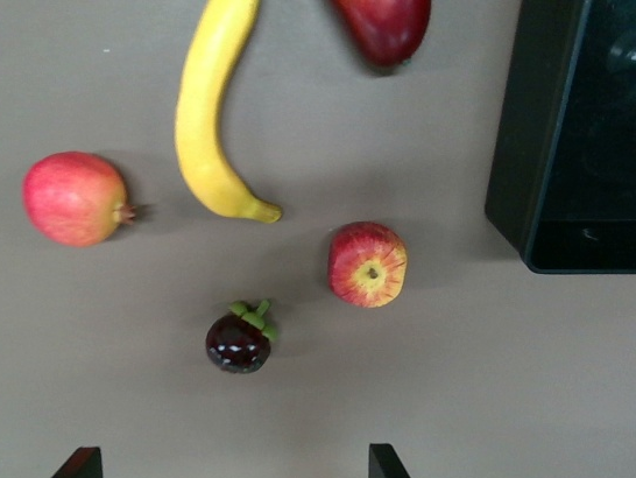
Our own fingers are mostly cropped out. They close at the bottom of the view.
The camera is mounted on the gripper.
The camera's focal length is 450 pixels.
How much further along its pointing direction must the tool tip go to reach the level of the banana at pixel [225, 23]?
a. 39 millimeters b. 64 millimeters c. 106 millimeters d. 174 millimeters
d
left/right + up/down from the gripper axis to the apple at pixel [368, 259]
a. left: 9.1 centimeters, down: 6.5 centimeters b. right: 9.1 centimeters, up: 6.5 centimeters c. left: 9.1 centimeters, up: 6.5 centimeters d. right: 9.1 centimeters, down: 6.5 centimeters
b
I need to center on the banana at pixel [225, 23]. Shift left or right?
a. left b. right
a
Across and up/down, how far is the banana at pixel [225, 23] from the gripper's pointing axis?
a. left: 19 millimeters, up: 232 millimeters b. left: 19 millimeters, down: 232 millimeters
a
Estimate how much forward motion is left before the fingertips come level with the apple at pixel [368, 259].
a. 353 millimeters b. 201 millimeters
b
